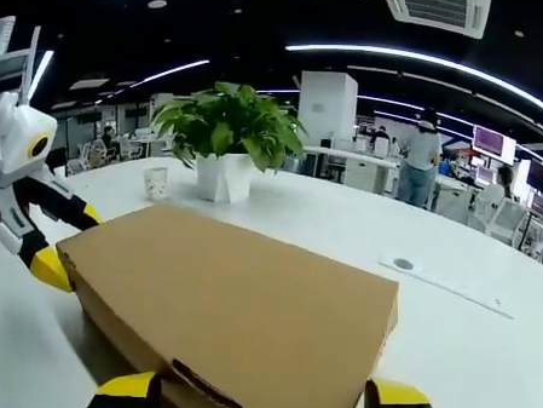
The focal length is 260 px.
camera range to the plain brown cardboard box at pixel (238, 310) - 128 mm
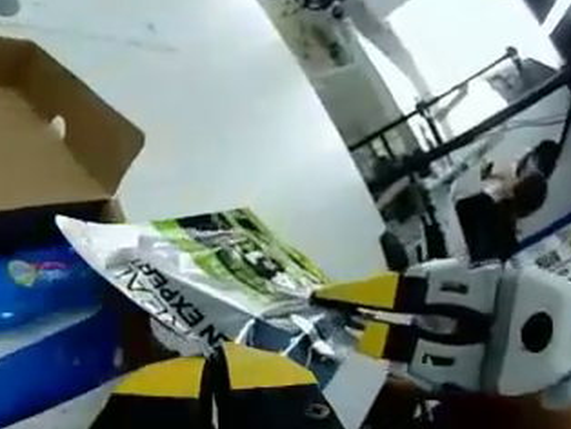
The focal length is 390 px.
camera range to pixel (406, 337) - 206 mm
